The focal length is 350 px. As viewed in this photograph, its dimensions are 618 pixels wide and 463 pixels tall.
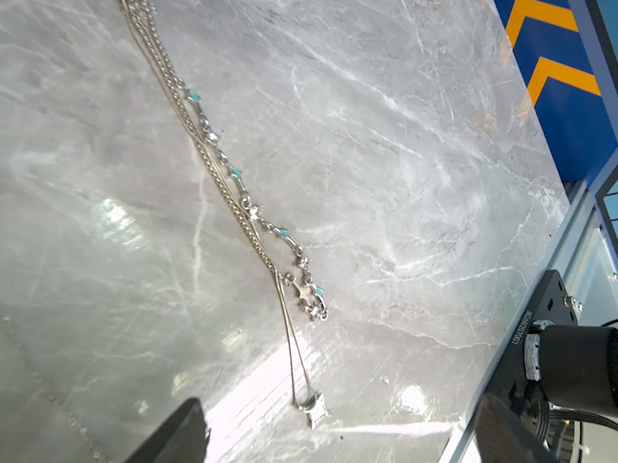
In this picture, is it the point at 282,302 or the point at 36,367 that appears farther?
the point at 282,302

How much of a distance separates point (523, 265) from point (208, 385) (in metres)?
0.304

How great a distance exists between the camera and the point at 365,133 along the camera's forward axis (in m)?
0.226

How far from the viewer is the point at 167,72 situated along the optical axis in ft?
0.528

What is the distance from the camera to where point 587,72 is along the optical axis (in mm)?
409

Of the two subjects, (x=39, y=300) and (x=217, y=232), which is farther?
(x=217, y=232)

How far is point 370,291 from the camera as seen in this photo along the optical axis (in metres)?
0.207

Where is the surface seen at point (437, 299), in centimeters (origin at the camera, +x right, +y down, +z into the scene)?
(9.2, 4.5, 24.0)

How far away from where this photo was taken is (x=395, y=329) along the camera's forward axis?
0.214 meters

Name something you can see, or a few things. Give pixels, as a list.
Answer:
- necklace [206,129]

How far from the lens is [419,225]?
242mm

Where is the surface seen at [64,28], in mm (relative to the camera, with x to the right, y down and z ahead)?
(-94, -74, 143)

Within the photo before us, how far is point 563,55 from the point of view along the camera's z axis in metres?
0.421

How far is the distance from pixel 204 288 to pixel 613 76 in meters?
0.530

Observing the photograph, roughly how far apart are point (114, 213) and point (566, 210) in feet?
1.567

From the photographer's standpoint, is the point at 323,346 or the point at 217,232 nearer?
the point at 217,232

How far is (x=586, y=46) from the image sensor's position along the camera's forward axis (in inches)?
15.73

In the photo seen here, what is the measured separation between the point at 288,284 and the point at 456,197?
0.170 m
